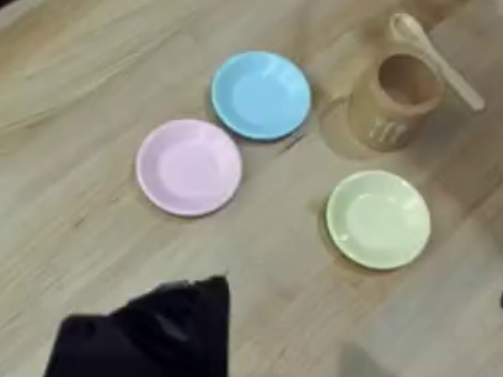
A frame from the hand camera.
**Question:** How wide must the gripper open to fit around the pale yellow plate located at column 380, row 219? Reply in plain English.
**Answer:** 8.1 centimetres wide.

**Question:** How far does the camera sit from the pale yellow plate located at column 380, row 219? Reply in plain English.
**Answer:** Close to 46.6 centimetres.

